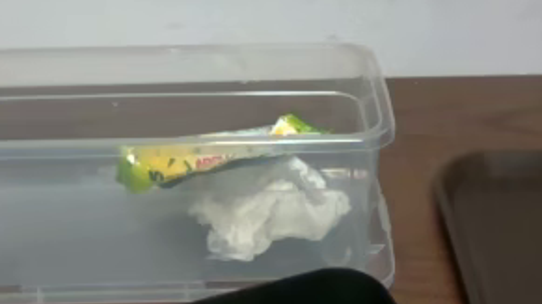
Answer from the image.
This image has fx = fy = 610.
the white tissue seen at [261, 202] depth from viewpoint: 34 cm
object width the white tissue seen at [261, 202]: 8 cm
